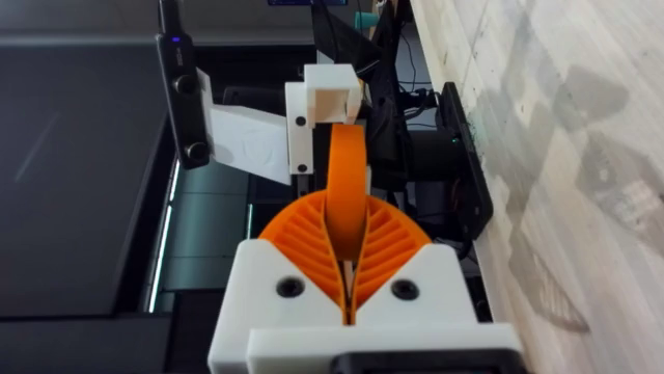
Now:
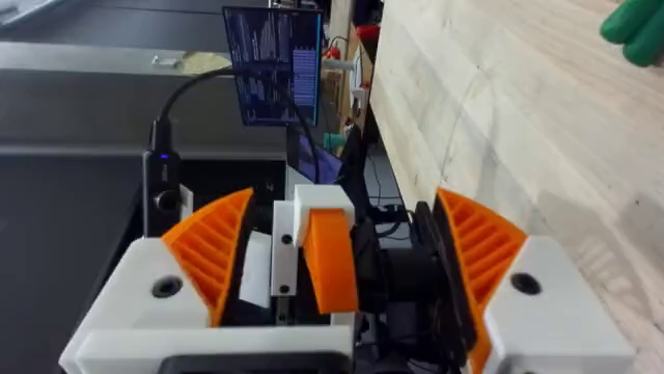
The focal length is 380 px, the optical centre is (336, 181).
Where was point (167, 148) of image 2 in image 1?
[178, 30]
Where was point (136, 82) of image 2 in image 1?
out of view
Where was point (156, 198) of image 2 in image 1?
[175, 83]
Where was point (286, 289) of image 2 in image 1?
[304, 168]
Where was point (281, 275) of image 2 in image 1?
[298, 155]
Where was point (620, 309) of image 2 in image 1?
[630, 183]
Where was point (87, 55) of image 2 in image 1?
out of view
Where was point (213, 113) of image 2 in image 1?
out of view
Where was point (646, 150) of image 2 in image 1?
out of view
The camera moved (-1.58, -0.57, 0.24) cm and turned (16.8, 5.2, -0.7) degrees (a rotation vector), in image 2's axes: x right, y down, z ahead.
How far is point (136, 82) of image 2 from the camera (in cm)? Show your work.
Match in image 1: out of view, so can't triangulate
Depth by eye ≈ 260.3 cm
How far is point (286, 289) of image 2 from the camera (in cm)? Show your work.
Match in image 1: (304, 168)
Lens distortion: small
Without the rotation = (304, 168) rotated by (-16.8, -5.2, 0.7) degrees = (266, 282)
Shift in x = 266 - 286 = -20 px
Pixels from centre = 266 - 336 = -70 px
Depth = (focal length × move right - pixels from centre × move ahead) / shift = (380 × (-1.58) - (-70) × 0.24) / (-20) = (-600.4 - (-16.8)) / (-20) = -583.6 / (-20) = 29.2 cm
